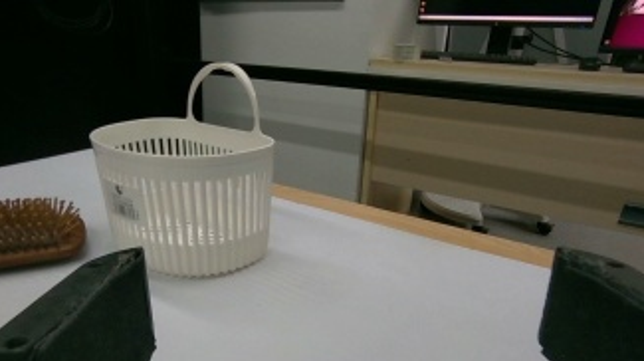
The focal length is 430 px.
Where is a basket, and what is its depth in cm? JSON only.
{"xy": [183, 167], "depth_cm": 29.7}
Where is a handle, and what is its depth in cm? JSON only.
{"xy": [226, 66], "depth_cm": 36.7}
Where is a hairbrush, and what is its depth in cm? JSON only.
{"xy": [16, 233], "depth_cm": 35.5}
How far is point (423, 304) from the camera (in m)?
0.32
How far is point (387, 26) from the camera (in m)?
1.48
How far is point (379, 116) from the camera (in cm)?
149.0
